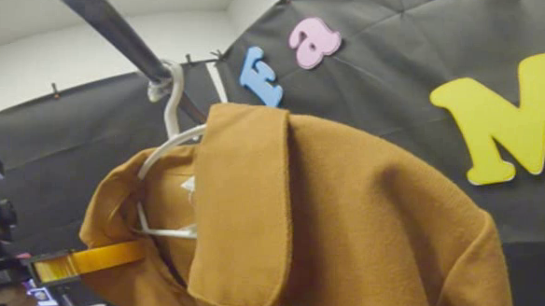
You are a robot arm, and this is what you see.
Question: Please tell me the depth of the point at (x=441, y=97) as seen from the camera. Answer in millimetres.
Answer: 528 mm.

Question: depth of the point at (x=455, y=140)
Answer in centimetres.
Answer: 55.7 cm.

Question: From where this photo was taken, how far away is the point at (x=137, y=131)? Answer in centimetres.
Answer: 124.6 cm.

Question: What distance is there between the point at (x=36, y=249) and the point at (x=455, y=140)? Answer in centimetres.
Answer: 182.0 cm.

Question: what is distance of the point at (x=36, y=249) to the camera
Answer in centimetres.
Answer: 99.6 cm.

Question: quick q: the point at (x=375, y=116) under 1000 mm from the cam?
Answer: Yes.

